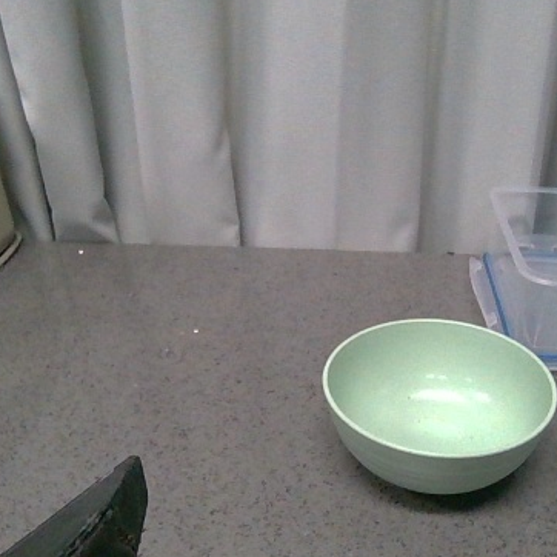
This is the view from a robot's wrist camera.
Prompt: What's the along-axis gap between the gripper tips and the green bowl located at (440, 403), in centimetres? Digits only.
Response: 26

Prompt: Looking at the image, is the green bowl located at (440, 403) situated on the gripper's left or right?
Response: right

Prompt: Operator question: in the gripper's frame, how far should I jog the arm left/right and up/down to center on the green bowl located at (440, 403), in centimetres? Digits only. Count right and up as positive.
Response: 6, -18

